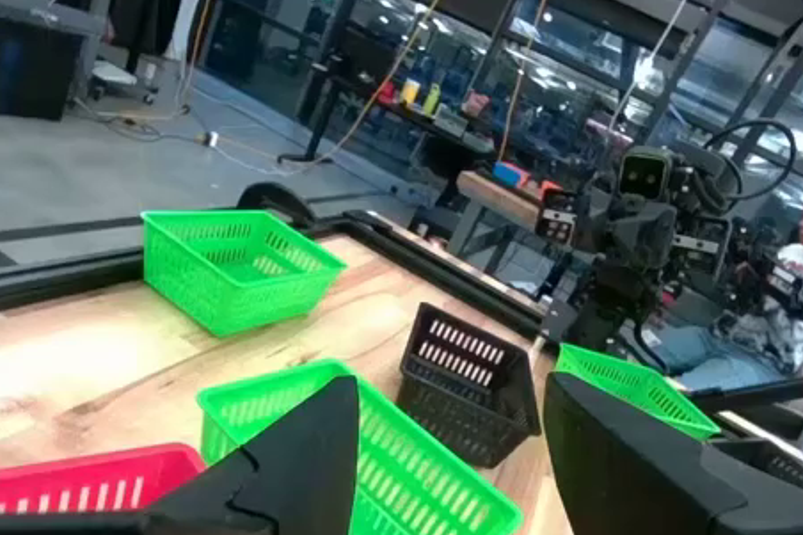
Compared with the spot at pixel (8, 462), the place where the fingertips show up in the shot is higher.
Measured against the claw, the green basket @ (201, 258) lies left.
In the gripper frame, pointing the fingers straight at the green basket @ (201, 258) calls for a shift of 16.0 centimetres to the left and 6.3 centimetres down.
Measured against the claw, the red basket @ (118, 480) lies left.
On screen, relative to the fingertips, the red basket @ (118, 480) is lower.
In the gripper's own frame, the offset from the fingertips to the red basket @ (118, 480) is 12.8 centimetres to the left, 9.7 centimetres down and 10.2 centimetres forward.
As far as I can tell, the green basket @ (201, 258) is 43.6 centimetres from the camera.
